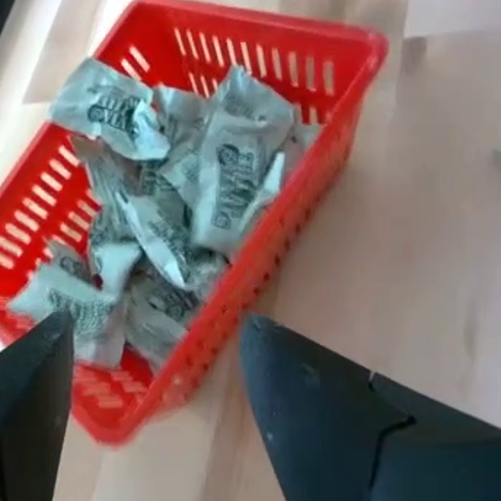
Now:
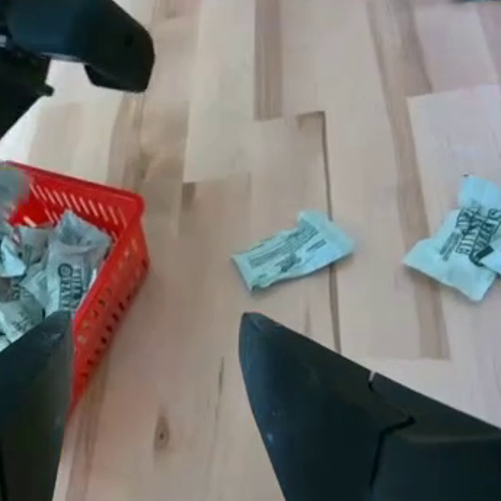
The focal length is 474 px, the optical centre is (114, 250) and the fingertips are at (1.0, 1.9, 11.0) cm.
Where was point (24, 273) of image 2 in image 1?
[165, 156]
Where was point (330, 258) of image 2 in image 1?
out of view
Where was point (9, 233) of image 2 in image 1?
[146, 98]
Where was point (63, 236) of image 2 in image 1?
[227, 105]
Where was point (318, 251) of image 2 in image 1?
out of view
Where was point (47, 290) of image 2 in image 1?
[198, 182]
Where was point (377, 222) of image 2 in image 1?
out of view
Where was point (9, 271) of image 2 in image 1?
[144, 152]
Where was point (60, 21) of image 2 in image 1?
out of view
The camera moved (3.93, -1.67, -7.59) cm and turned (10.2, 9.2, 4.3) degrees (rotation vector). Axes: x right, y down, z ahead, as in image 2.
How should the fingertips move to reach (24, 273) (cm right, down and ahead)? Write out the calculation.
In image 1: (165, 156)
Lens distortion: small
With the camera's turn undone = (165, 156) rotated by (-10.2, -9.2, -4.3) degrees = (84, 241)
Disparity in x = 84 − 24 = 60 px
Pixels from centre = 84 − 114 = -30 px
Depth = (focal length × move right − pixels from centre × move ahead) / disparity = (474 × 3.93 − (-30) × (-7.59)) / 60 = (1862.82 − 227.7) / 60 = 1635.12 / 60 = 27.3 cm
Right of the camera = (x − centre x) × depth / focal length = (24 − 114) × 27.3 / 474 = -5.2 cm
Down from the camera = (y − centre y) × depth / focal length = (273 − 250) × 27.3 / 474 = 1.3 cm
From the fingertips = (right, down, depth) − fingertips = (-5.2, 1.3, 27.3) − (1.0, 1.9, 11.0) = (-6.2, -0.6, 16.3) cm
Between the fingers? no
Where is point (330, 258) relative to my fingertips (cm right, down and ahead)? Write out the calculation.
In image 1: out of view, so can't triangulate
Depth ≈ 23.7 cm
Right of the camera = (x − centre x) × depth / focal length = (330 − 114) × 23.7 / 474 = 10.8 cm
Down from the camera = (y − centre y) × depth / focal length = (258 − 250) × 23.7 / 474 = 0.4 cm
From the fingertips = (right, down, depth) − fingertips = (10.8, 0.4, 23.7) − (1.0, 1.9, 11.0) = (9.8, -1.5, 12.7) cm
Between the fingers? no
